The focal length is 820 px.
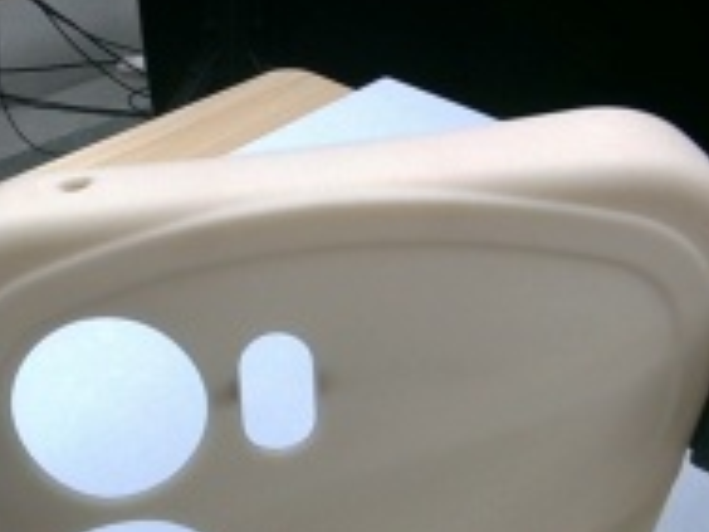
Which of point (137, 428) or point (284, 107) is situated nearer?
point (137, 428)

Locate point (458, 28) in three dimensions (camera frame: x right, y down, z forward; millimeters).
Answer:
(148, -345, 1188)

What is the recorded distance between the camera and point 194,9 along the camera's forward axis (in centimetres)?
140.8

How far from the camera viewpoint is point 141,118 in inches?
73.46

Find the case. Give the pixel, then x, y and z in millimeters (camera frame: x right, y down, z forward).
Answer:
[352, 307], at (0, 4, 78)

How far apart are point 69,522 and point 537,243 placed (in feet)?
0.180

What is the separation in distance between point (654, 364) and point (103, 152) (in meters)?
0.496

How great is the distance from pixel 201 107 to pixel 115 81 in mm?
1533

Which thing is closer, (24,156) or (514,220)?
(514,220)

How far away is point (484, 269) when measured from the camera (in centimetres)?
7.9

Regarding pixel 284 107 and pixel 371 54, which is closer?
pixel 284 107

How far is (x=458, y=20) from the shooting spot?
118.1cm

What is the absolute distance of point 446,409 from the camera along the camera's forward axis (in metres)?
0.086

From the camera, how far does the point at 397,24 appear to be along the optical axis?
49.64 inches

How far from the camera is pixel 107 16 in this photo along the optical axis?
2.237m

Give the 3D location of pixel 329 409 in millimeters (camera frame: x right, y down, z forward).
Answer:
(-3, 14, 83)

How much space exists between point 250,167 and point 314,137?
0.453 m

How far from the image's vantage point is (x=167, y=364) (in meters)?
0.358
